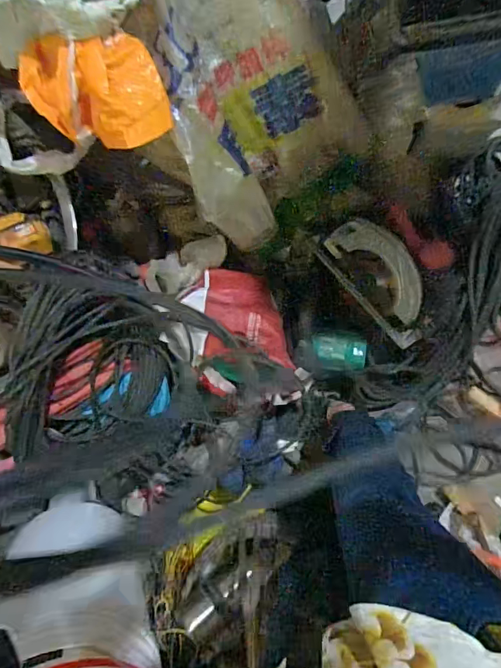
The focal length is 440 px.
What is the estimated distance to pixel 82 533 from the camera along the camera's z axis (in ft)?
2.784

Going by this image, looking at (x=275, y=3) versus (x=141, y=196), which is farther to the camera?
(x=141, y=196)

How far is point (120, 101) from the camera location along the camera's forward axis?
62.7cm

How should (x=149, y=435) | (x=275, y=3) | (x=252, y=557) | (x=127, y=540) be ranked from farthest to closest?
(x=149, y=435)
(x=127, y=540)
(x=252, y=557)
(x=275, y=3)

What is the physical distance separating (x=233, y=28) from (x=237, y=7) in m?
0.028

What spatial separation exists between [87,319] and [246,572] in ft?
1.849

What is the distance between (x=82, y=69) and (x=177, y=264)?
0.400 metres

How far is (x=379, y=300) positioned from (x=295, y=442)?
360 mm

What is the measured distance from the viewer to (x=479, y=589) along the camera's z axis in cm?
95.7

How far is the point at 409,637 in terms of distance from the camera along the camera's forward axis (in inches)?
12.01

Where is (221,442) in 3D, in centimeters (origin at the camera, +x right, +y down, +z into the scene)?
(-6.2, 22.9, 92.5)

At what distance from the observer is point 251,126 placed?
79.7 centimetres

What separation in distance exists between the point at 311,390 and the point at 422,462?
1.085 feet

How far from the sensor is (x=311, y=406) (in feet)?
3.177

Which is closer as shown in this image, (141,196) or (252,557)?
(252,557)

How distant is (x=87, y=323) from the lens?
882 millimetres

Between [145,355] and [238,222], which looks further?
[145,355]

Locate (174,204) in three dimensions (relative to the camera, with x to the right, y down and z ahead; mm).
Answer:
(-162, -277, 943)

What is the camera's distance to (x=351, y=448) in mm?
999

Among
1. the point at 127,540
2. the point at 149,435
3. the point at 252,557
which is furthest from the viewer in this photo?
the point at 149,435

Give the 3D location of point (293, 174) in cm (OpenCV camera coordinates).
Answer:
(8.1, -30.3, 83.5)

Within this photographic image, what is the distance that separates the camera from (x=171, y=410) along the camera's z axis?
1.015m

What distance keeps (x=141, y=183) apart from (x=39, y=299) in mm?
317
